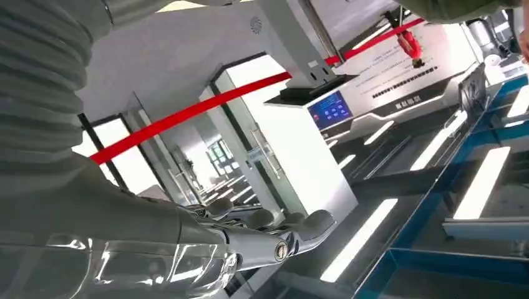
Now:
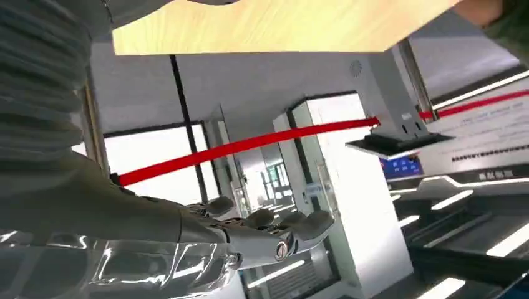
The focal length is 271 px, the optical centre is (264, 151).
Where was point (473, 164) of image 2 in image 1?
[389, 97]
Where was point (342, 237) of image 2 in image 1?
[291, 192]
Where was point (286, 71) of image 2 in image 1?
[194, 42]
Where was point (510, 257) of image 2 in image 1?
[428, 167]
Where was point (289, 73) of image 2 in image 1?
[198, 44]
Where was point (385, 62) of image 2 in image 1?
[282, 14]
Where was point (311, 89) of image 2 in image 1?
[225, 57]
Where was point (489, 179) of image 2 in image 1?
[404, 107]
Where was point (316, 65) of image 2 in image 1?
[224, 30]
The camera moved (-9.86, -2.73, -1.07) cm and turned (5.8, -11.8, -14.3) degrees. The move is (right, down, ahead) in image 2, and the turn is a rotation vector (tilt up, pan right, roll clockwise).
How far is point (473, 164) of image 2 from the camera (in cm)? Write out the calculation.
In image 1: (389, 97)
Lens distortion: small
Corrected for the turn = (389, 97) rotated by (-5.8, 11.8, 14.3) degrees = (470, 163)
Parallax in x = 470 - 473 = -3 px, too small to triangulate
Depth ≈ 702.6 cm
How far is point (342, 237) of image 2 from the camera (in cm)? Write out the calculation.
In image 1: (291, 192)
Lens distortion: small
Corrected for the turn = (291, 192) rotated by (-5.8, 11.8, 14.3) degrees = (335, 236)
Parallax in x = 335 - 342 = -7 px, too small to triangulate
Depth ≈ 350.2 cm
